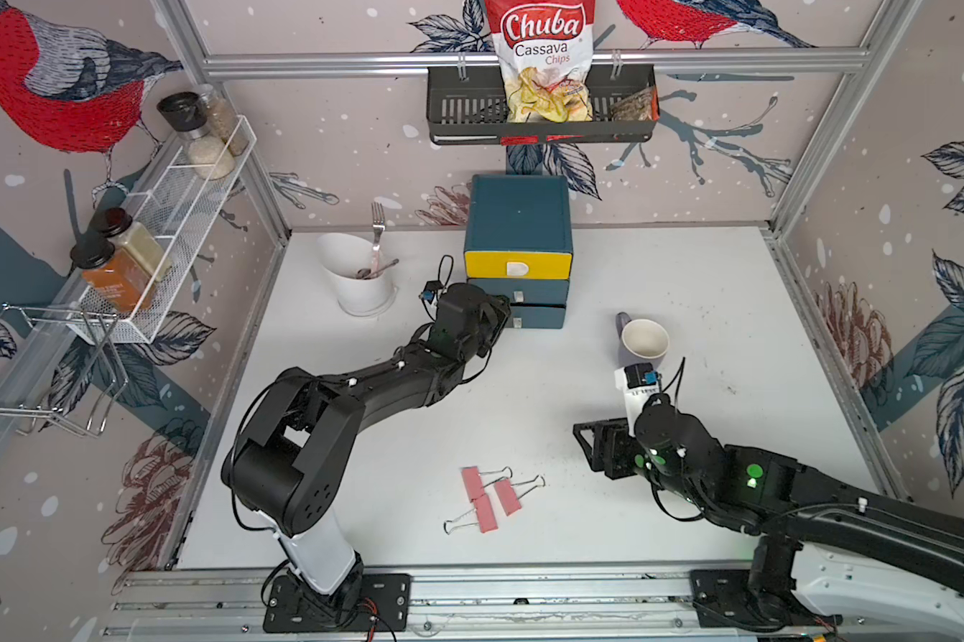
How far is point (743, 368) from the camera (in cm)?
99.3
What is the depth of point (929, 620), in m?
0.517
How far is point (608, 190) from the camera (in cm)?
122.1
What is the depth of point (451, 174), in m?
1.184
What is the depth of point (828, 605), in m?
0.601
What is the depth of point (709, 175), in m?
1.195
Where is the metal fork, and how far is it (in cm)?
(378, 213), 104.3 cm
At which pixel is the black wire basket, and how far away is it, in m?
(630, 114), 0.908 m
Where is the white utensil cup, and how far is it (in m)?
(371, 291), 1.001 m
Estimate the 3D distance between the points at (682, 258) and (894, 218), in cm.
39.3
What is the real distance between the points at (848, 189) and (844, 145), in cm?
8.9
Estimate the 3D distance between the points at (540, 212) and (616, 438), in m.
0.435
